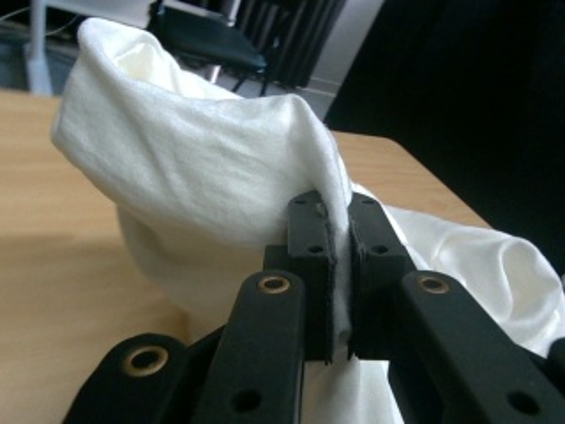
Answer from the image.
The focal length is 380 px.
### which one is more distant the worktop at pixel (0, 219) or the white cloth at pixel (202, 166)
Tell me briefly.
The worktop is farther.

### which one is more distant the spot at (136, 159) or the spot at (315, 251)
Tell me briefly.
The spot at (136, 159) is farther.

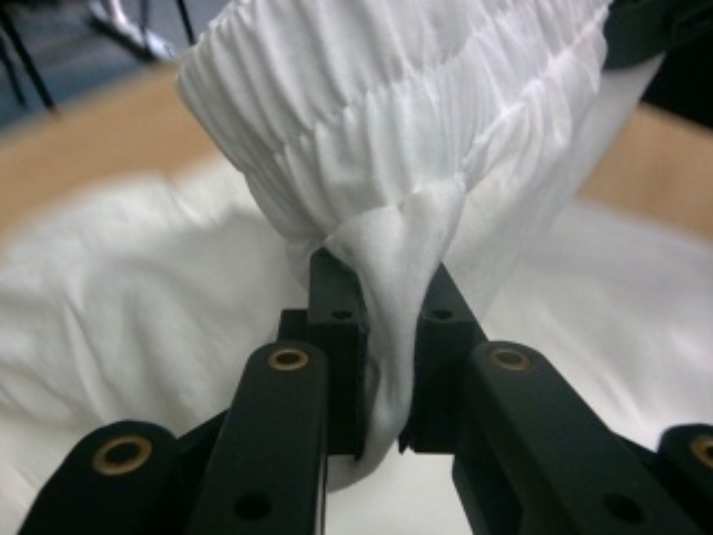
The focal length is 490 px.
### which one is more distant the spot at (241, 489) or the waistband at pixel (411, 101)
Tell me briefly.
The waistband at pixel (411, 101) is farther.

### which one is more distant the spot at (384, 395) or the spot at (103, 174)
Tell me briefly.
The spot at (103, 174) is farther.

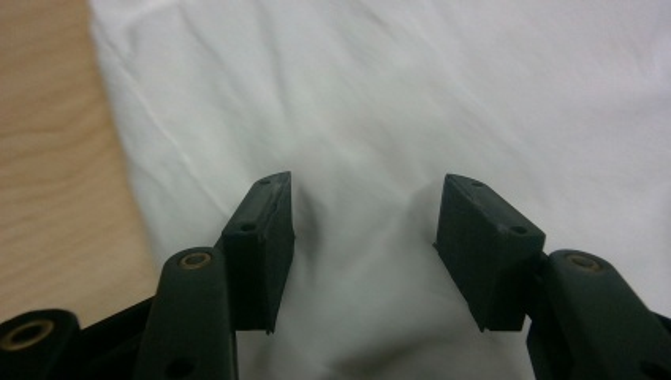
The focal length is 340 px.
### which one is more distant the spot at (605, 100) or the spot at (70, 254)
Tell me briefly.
The spot at (605, 100) is farther.

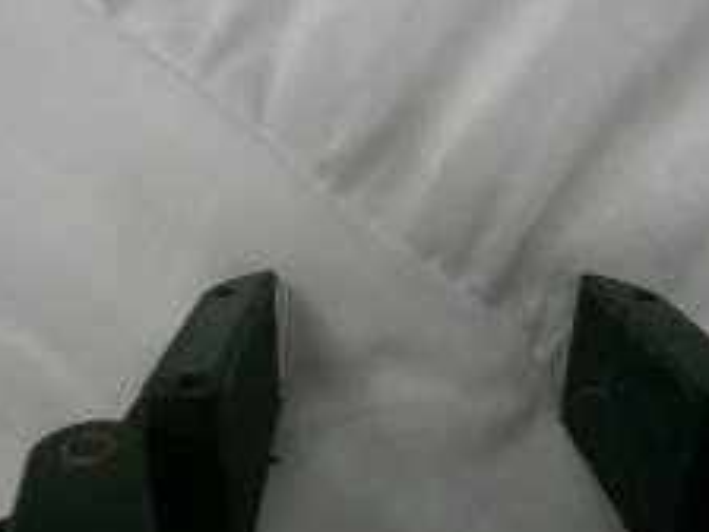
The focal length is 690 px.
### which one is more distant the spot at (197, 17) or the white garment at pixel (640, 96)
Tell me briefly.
The spot at (197, 17) is farther.

